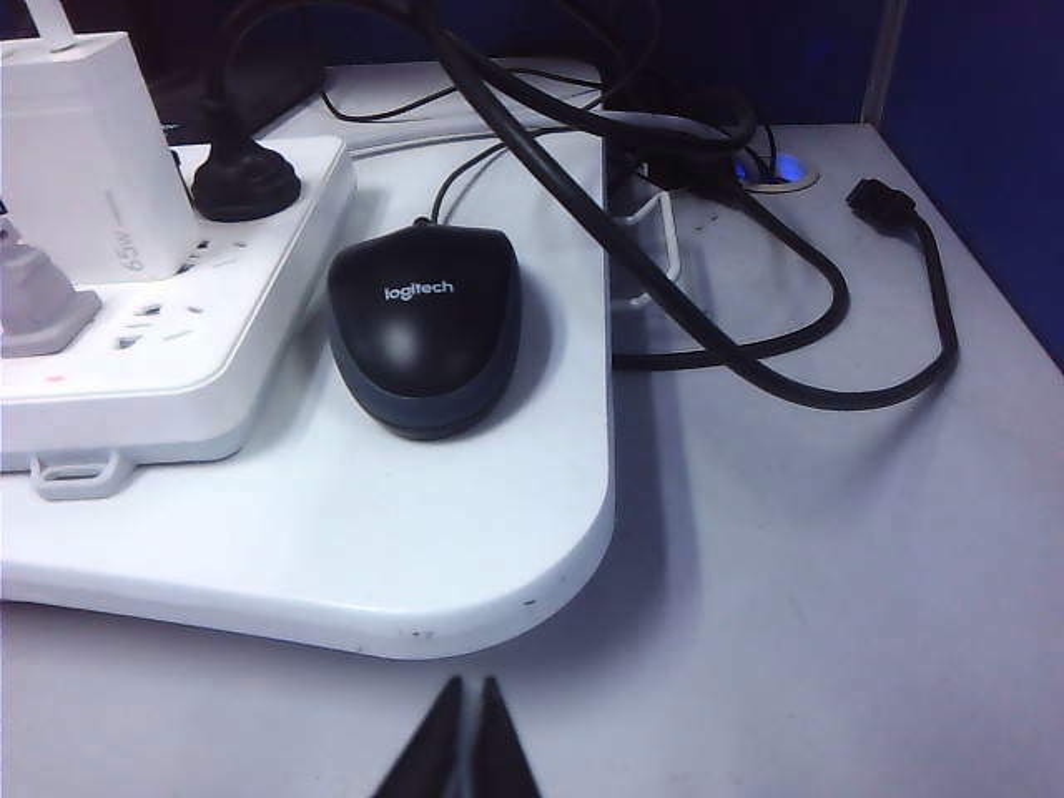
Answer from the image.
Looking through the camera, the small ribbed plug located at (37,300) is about 8 inches away.
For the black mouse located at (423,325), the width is 2 inches.
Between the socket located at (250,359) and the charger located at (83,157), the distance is 3 inches.
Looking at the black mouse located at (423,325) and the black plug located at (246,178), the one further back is the black plug.
